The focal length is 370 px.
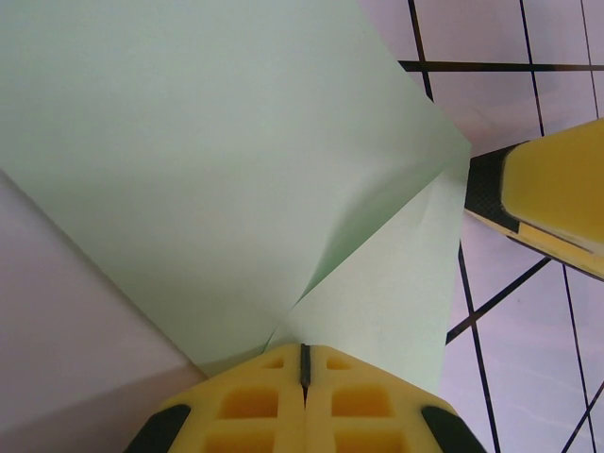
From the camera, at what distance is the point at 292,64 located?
0.100 metres

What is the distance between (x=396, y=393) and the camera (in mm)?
68

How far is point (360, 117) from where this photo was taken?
4.53 inches

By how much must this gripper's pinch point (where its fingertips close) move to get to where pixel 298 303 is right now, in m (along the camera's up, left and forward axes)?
(0.015, 0.002, 0.003)

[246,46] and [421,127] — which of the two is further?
[421,127]

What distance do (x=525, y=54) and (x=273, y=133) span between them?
0.172 metres

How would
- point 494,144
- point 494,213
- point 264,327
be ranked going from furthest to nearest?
point 494,144, point 494,213, point 264,327

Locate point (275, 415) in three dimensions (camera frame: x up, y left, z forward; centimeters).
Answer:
(-3.4, 0.5, 6.8)

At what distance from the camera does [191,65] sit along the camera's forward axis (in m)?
0.083

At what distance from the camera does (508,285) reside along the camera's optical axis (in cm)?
16.9

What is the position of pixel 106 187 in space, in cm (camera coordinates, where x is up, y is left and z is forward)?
(0.8, 3.8, 7.3)

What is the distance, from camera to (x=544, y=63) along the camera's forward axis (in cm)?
20.8

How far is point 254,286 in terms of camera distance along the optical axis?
0.089 m

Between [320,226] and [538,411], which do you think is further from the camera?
[538,411]

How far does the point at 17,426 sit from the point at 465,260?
144 millimetres

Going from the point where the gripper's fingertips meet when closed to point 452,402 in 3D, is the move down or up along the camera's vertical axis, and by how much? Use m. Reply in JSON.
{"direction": "down", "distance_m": 0.031}

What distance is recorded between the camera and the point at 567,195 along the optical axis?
7.5 cm

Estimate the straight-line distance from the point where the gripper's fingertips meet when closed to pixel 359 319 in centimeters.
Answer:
2.3

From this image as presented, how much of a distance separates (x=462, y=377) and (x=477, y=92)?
11.9 cm

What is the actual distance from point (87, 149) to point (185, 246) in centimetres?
2.7

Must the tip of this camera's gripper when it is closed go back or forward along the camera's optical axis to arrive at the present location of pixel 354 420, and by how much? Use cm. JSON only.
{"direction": "back", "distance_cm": 3.5}

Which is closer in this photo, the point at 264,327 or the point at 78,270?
the point at 78,270

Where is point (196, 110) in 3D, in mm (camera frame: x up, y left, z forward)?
(26, 23, 84)

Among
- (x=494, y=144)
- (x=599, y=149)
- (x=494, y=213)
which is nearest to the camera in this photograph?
(x=599, y=149)

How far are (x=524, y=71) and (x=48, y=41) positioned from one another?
0.685ft

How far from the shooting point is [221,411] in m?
0.067

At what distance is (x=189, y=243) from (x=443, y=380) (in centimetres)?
10.8
